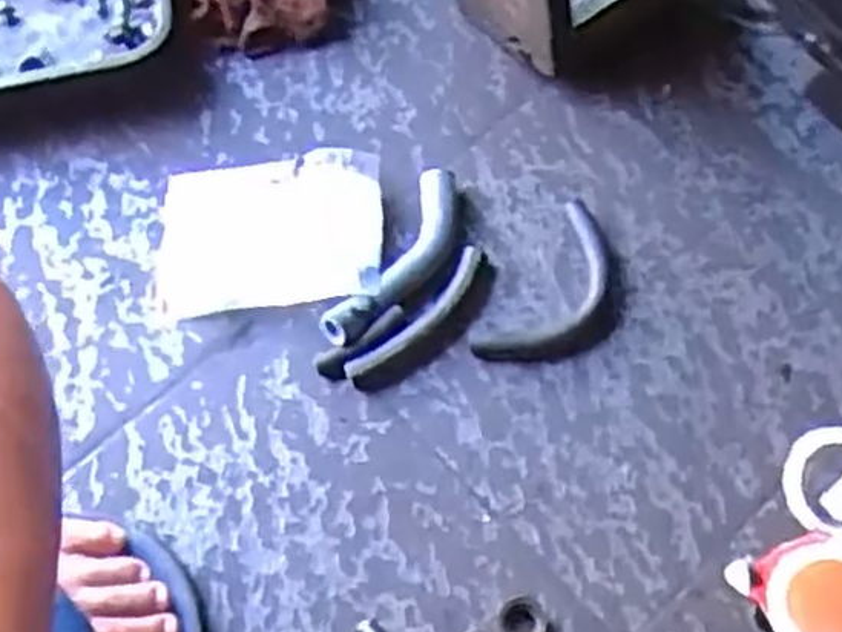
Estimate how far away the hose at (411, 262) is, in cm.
68.2
